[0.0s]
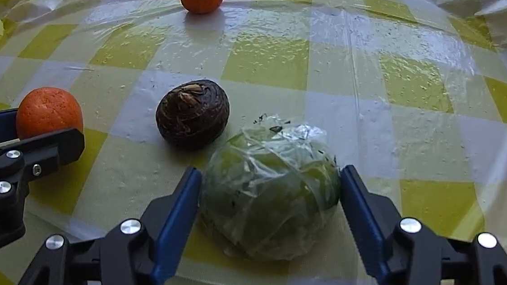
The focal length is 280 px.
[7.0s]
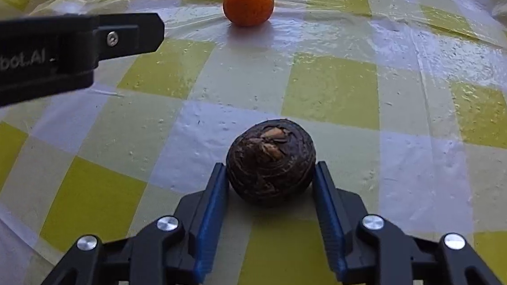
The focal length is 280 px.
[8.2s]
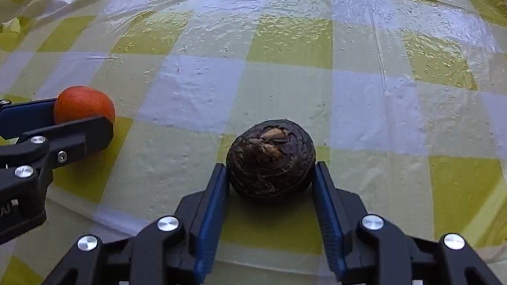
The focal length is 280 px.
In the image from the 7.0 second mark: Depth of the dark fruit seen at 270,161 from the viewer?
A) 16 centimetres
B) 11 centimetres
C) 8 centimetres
B
